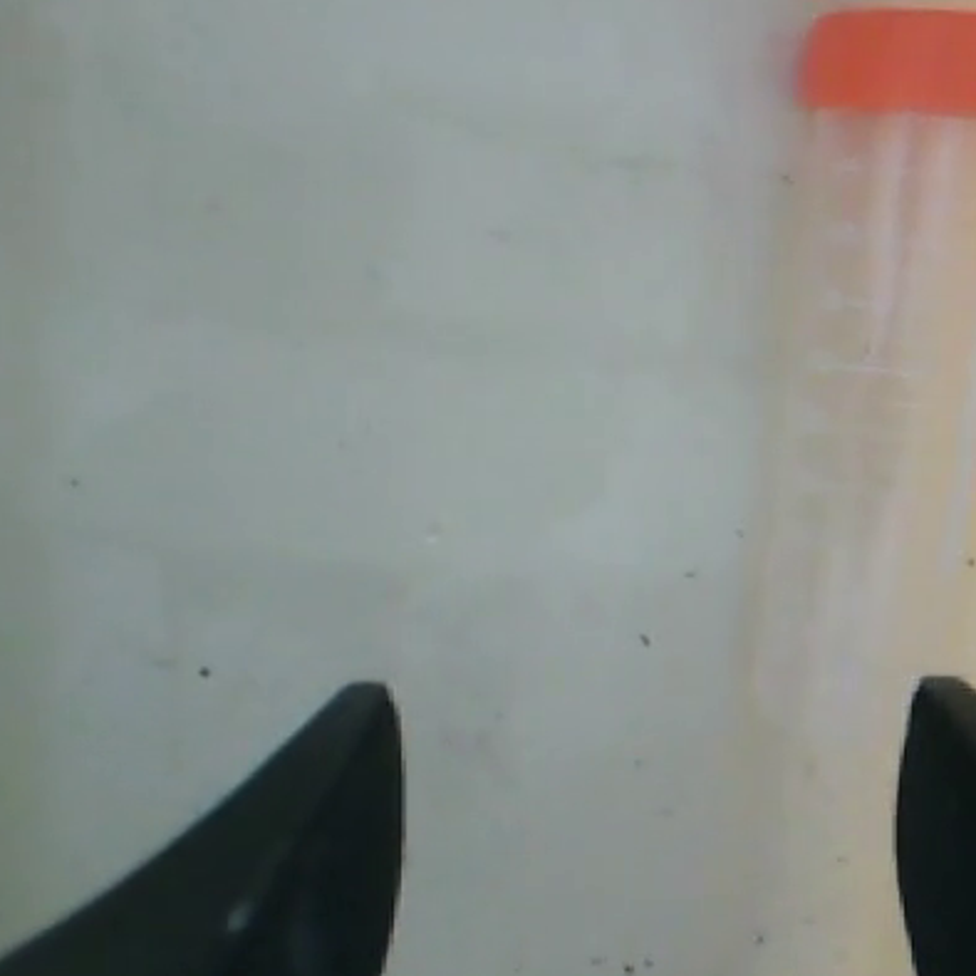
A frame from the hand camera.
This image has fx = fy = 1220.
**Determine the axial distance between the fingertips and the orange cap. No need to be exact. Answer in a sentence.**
Ignoring sideways offset, the orange cap is ahead of the fingertips along the approach axis by 0.07 m.

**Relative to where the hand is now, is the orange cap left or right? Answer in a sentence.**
The orange cap lies to the gripper's right.

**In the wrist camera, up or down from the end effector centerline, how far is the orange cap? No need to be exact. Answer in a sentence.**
In the wrist view, the vertical jog that puts the tool tip in line with the orange cap is 0.06 m up.

